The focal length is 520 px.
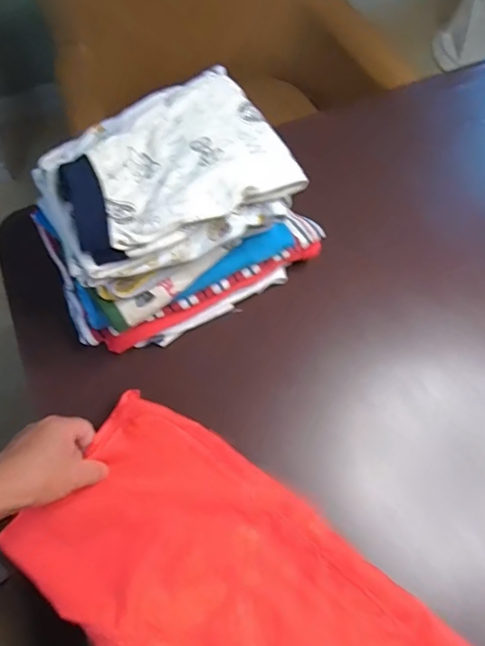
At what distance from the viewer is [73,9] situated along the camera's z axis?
1.07 metres

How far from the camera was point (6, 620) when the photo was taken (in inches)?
31.00

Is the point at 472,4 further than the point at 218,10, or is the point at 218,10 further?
the point at 472,4

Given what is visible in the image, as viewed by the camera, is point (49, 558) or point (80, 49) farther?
point (80, 49)

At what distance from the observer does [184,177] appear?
1.685 ft

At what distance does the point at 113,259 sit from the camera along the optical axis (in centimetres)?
50.1

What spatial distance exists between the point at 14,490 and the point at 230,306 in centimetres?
31.7

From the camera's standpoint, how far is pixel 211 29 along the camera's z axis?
50.69 inches

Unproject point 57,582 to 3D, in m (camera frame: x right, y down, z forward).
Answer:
(-0.185, 0.259, 0.520)

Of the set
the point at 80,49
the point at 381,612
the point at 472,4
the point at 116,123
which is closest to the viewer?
the point at 381,612

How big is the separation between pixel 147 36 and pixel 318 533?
3.807 ft

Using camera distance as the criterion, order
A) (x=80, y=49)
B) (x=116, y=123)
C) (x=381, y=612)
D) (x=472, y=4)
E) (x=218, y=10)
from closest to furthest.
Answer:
(x=381, y=612), (x=116, y=123), (x=80, y=49), (x=218, y=10), (x=472, y=4)

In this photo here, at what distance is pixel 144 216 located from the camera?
50.5 centimetres

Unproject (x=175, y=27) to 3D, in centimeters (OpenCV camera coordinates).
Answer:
(-16.1, -70.4, 124.4)

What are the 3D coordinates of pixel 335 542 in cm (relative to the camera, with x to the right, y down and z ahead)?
(9.3, 22.1, 52.5)

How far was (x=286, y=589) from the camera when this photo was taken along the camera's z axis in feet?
1.70

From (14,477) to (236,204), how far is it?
327 mm

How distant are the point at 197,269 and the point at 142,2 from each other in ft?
2.96

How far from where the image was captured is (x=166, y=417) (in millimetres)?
591

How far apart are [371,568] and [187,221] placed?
386 millimetres

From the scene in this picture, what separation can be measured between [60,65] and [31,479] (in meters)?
0.98

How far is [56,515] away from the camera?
548 millimetres

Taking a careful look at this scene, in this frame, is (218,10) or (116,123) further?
(218,10)
